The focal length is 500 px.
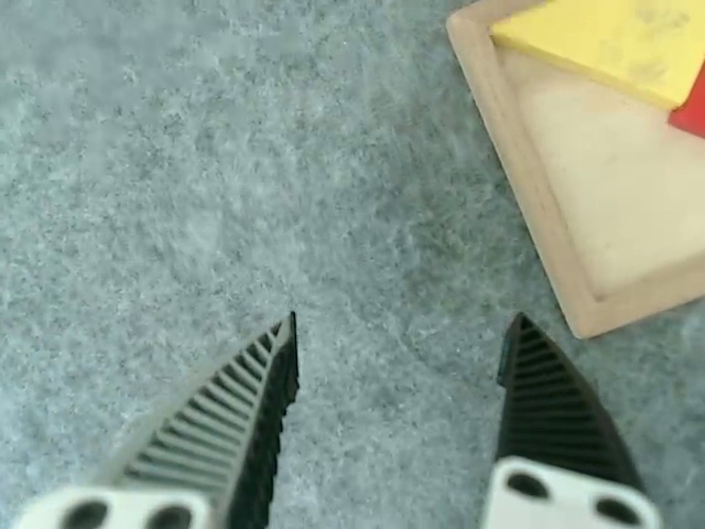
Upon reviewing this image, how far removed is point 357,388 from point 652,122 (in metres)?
0.140

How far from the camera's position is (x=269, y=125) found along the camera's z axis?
186 millimetres

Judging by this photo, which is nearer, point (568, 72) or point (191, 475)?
point (191, 475)

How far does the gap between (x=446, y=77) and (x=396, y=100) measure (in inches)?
0.78

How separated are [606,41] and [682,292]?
0.088 meters

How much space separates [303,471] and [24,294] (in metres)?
0.129

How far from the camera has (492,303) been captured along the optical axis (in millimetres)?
180

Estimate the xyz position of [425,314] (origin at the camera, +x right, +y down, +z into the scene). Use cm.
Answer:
(2.8, 1.8, 18.2)

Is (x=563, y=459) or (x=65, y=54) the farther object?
(x=65, y=54)

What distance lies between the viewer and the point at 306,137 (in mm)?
185

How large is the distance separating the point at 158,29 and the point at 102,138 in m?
0.047

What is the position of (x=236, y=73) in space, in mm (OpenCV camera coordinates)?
(-43, -73, 187)

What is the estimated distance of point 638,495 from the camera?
7.3cm

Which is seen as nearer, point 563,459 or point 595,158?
point 563,459

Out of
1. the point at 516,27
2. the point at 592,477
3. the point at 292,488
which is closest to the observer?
the point at 592,477

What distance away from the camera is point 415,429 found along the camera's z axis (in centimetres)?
18.4

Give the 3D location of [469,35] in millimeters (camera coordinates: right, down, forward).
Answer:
(40, -78, 170)

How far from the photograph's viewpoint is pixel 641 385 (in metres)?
0.176

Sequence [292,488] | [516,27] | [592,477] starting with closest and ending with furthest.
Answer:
[592,477] < [516,27] < [292,488]

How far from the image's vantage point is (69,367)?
7.73 inches

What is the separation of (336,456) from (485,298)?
0.081 m

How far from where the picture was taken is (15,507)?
0.200m

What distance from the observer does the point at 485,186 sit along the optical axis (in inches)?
7.03
